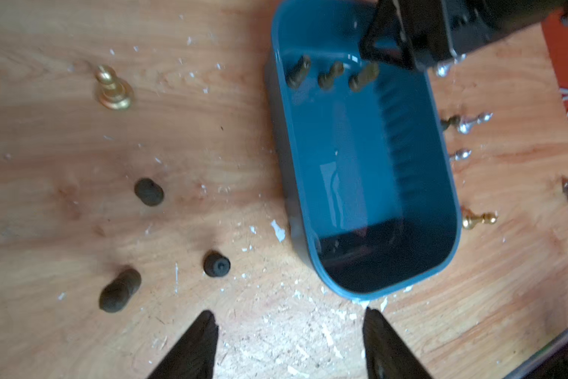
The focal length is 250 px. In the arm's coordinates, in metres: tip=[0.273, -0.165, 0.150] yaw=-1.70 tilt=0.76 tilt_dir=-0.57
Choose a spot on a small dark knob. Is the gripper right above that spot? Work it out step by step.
Small dark knob: at (114, 299)
Going straight down, the gripper lands at: (229, 275)
Gap right in the image ≈ -0.072 m
Gap up in the image ≈ -0.001 m
Image right, in the arm's axes = (cos(yaw), sin(yaw)) = (cos(-1.70), sin(-1.70)) = (-0.129, -0.992)
Image up, in the arm's axes = (-sin(yaw), cos(yaw)) = (0.992, -0.129)
Move = gap right * image right + gap up * image up = -0.072 * (-0.129, -0.992) + (-0.001) * (0.992, -0.129) = (0.008, 0.072) m
Goal = tip + move = (0.273, -0.165) + (0.008, 0.072) = (0.281, -0.093) m
Length of the move = sqrt(0.008^2 + 0.072^2) = 0.072 m
Lined up (within 0.02 m)? 0.072 >= 0.02, so no
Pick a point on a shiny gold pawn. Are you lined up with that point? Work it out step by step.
Shiny gold pawn: at (114, 91)
Going straight down, the gripper lands at: (229, 275)
Gap right in the image ≈ -0.094 m
Gap up in the image ≈ 0.131 m
Image right, in the arm's axes = (cos(yaw), sin(yaw)) = (cos(-1.70), sin(-1.70)) = (-0.129, -0.992)
Image up, in the arm's axes = (-sin(yaw), cos(yaw)) = (0.992, -0.129)
Move = gap right * image right + gap up * image up = -0.094 * (-0.129, -0.992) + 0.131 * (0.992, -0.129) = (0.142, 0.076) m
Goal = tip + move = (0.273, -0.165) + (0.142, 0.076) = (0.415, -0.089) m
Length of the move = sqrt(0.142^2 + 0.076^2) = 0.161 m
Lined up (within 0.02 m)? 0.161 >= 0.02, so no
